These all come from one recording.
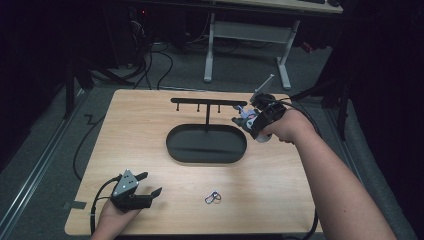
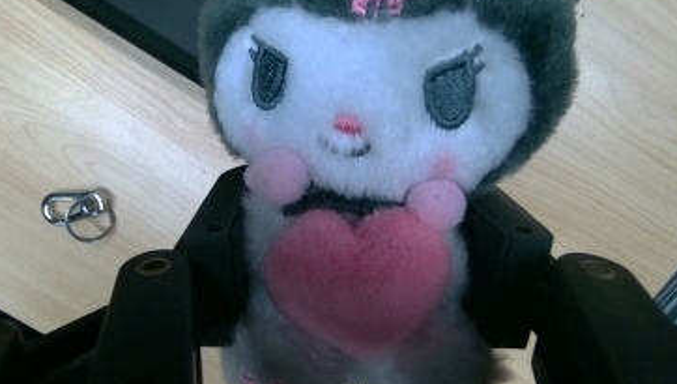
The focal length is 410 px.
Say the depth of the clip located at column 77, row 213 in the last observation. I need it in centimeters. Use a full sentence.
In camera coordinates, the clip located at column 77, row 213 in the last observation has a depth of 27.0 cm.
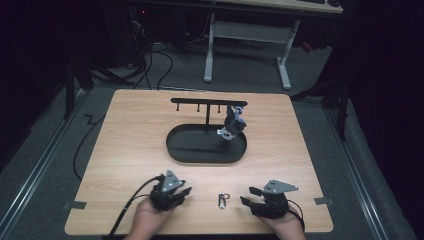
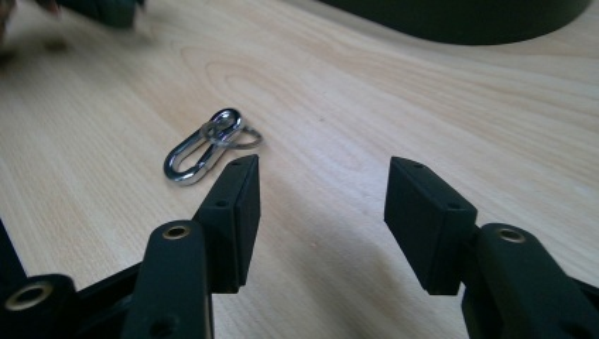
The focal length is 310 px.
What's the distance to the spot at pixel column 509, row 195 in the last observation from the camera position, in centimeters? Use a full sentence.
The spot at pixel column 509, row 195 in the last observation lies at roughly 12.4 cm from the camera.
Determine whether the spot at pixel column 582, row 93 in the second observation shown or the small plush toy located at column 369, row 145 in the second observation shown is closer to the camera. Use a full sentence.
Between the spot at pixel column 582, row 93 in the second observation shown and the small plush toy located at column 369, row 145 in the second observation shown, the one closer to the camera is the small plush toy located at column 369, row 145 in the second observation shown.
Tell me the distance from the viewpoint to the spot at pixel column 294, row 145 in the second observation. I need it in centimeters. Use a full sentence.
Seen from the camera, the spot at pixel column 294, row 145 in the second observation lies at a depth of 7.3 cm.
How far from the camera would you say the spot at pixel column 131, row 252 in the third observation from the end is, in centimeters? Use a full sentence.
The spot at pixel column 131, row 252 in the third observation from the end lies at roughly 28.4 cm from the camera.
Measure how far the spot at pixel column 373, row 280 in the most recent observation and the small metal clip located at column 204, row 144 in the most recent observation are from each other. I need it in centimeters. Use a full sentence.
Going straight from the spot at pixel column 373, row 280 in the most recent observation to the small metal clip located at column 204, row 144 in the most recent observation covers 10.5 cm.
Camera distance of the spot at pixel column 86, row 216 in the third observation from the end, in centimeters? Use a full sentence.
The distance from the camera to the spot at pixel column 86, row 216 in the third observation from the end is 27.2 cm.
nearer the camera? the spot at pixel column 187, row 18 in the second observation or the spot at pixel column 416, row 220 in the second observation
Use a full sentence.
When the spot at pixel column 187, row 18 in the second observation and the spot at pixel column 416, row 220 in the second observation are compared by distance to the camera, the closer is the spot at pixel column 416, row 220 in the second observation.
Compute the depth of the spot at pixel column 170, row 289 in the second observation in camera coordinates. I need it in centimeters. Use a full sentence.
The estimated depth of the spot at pixel column 170, row 289 in the second observation from the camera is 6.3 cm.
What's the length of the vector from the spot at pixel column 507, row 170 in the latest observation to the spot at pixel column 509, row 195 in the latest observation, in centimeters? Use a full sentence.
The distance separating the spot at pixel column 507, row 170 in the latest observation and the spot at pixel column 509, row 195 in the latest observation is roughly 1.3 cm.
